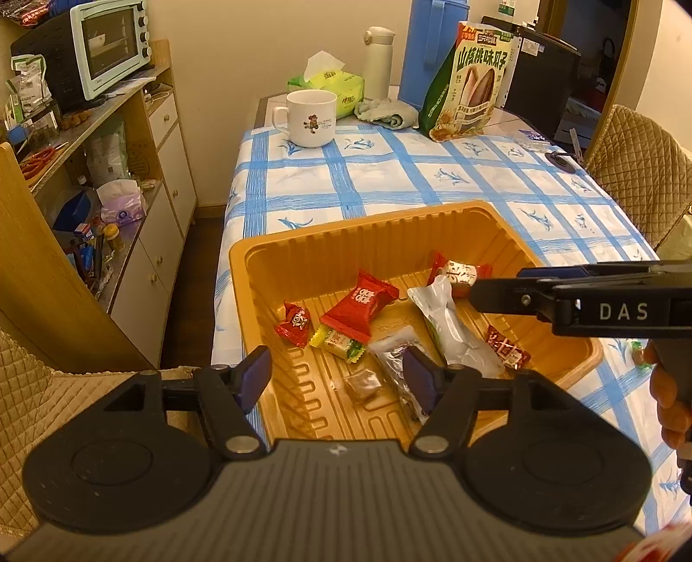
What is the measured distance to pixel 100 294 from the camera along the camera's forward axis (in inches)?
24.88

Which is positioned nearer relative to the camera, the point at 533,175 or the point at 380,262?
the point at 380,262

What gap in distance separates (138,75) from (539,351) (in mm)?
1299

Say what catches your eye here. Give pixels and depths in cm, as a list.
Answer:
- mug [310,118]: 46.6 cm
- orange tray [346,225]: 28.8 cm
- tablecloth [389,182]: 45.1 cm

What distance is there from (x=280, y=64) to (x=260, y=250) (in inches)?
43.57

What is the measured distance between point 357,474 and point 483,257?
32.5 centimetres

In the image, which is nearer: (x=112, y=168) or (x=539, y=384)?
(x=539, y=384)

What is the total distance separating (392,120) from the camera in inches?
22.44

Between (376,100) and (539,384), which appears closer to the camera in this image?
(539,384)

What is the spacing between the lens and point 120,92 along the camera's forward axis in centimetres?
66.9

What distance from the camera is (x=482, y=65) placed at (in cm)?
47.4

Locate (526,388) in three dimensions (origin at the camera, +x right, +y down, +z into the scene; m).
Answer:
(0.053, 0.032, 0.075)

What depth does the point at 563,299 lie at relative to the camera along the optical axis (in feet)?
0.35

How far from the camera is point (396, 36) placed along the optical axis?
3.219 ft

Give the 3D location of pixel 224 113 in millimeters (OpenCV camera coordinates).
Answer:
(-464, -659, 1150)

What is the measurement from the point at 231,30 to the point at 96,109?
0.61m

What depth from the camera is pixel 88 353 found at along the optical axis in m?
0.68

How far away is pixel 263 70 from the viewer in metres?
1.04
